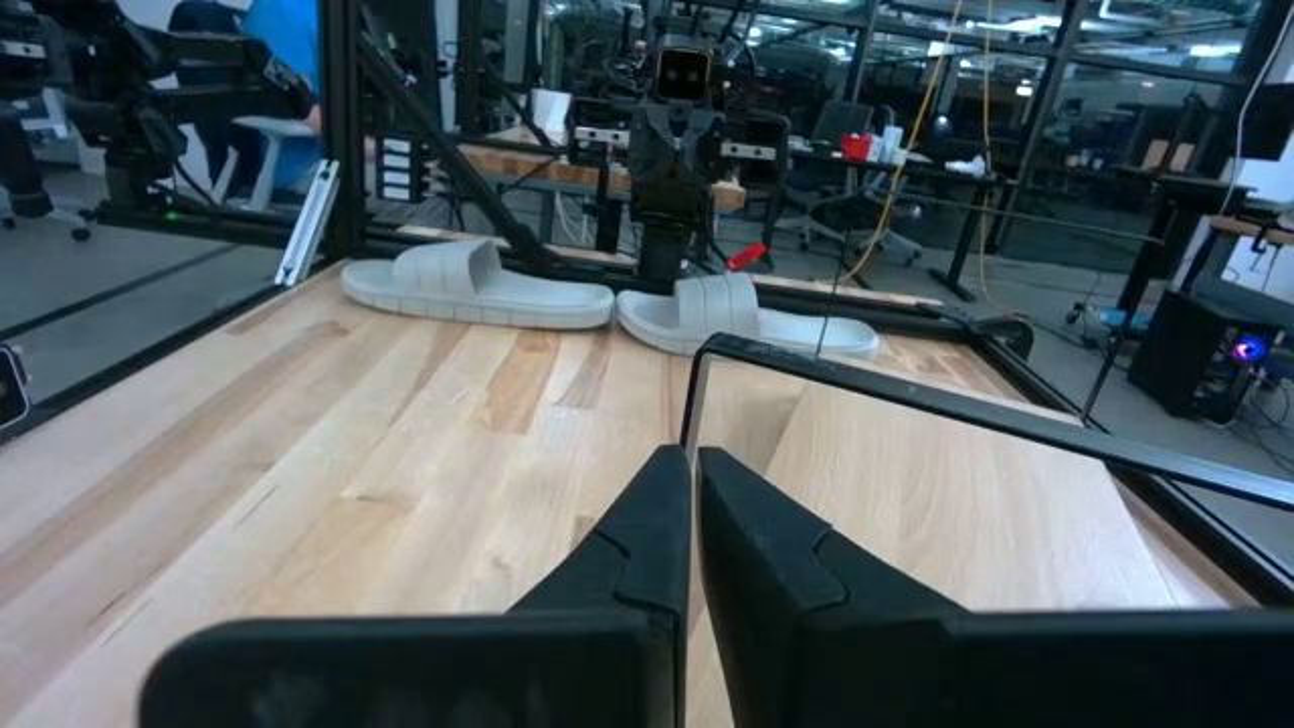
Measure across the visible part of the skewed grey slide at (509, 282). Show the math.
Actual span ≈ 26.4 cm
Opposite edges: (347, 268), (610, 292)
Span in pixels = sqrt((610 - 347)^2 + (292 - 268)^2) = 264 px
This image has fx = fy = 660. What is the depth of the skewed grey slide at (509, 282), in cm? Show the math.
Depth = focal length * actual span / span in pixels = 660 * 26.4 / 264 = 66.0 cm
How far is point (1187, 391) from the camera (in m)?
2.924
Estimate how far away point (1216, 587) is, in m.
0.390
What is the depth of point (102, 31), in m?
0.665
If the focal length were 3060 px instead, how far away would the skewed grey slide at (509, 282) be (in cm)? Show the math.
Depth = focal length * actual span / span in pixels = 3060 * 26.4 / 264 = 306.0 cm
